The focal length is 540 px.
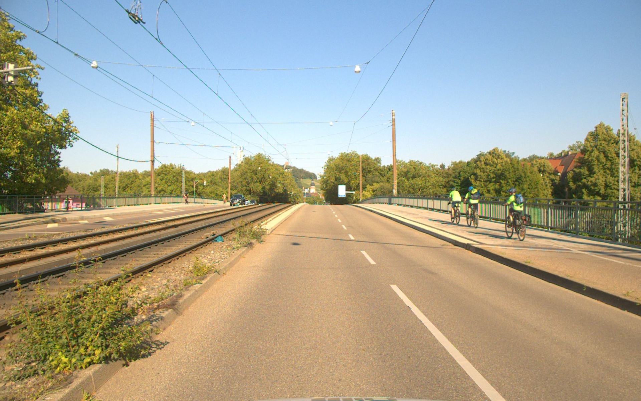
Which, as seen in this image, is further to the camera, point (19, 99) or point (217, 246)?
point (19, 99)

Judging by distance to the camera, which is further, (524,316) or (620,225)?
(620,225)

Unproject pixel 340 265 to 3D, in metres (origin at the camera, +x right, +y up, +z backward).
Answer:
(0.34, -1.47, -12.20)

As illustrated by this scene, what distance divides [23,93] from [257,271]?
1169 inches

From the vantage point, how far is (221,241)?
17421mm

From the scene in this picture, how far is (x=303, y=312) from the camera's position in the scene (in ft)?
23.9

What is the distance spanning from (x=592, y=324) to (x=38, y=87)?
40.1 m

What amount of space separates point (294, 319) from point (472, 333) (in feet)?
7.22

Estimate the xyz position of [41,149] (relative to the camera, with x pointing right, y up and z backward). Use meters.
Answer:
(-19.56, 3.10, -37.11)

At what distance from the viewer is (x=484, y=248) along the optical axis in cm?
1489

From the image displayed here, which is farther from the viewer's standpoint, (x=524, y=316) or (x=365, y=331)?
(x=524, y=316)

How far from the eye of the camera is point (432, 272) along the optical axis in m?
11.3

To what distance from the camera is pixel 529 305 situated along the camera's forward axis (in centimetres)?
799

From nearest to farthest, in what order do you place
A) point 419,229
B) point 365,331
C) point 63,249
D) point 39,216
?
point 365,331
point 63,249
point 419,229
point 39,216

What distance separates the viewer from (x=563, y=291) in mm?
9165

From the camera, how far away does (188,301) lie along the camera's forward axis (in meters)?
7.47

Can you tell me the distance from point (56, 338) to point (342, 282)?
6.01 m

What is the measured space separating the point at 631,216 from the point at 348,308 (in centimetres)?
1200

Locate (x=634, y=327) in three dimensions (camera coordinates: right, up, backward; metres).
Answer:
(3.85, -1.54, -6.71)

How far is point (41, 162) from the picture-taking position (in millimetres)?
37352

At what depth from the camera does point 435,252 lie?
15.3 meters

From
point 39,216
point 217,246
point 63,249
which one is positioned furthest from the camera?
point 39,216

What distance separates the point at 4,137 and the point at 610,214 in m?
35.0
